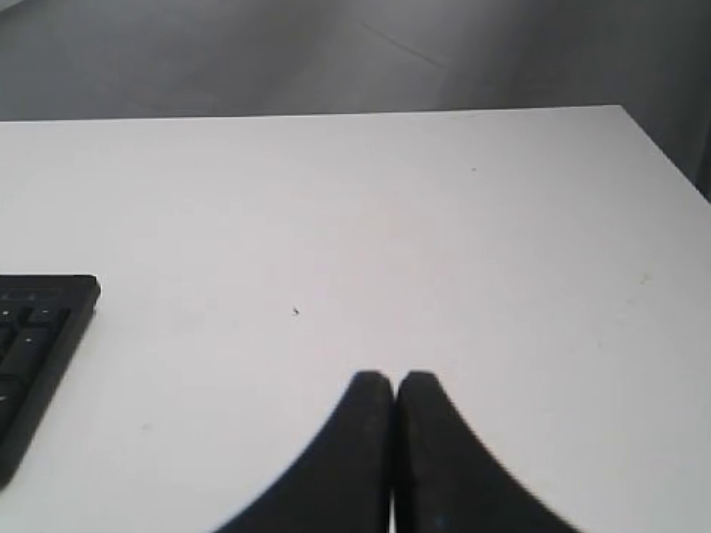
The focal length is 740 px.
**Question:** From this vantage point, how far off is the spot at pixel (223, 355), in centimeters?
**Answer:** ~40.3 cm

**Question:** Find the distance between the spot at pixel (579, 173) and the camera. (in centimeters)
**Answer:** ~57.5 cm

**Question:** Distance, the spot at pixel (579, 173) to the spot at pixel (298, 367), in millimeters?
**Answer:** ~302 mm

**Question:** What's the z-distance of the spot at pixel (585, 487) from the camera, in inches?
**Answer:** ~12.9 in

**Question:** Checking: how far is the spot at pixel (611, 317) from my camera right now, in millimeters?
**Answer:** ~426 mm

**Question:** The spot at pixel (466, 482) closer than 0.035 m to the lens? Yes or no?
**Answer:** no

